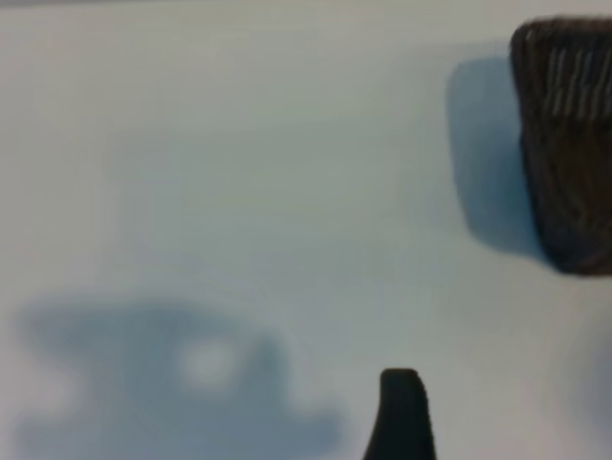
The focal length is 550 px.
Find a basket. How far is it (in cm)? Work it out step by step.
Location: (583, 71)
Edge pixels: (582, 19), (582, 273)
Size in the image = 273 - 19 = 254 px
Physical size ≈ 21.3 cm
Depth = focal length × physical size / size in the image = 550 × 21.3 / 254 = 46.1 cm
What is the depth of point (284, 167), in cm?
48.1
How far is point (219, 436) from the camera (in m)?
0.374
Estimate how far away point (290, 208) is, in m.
0.462
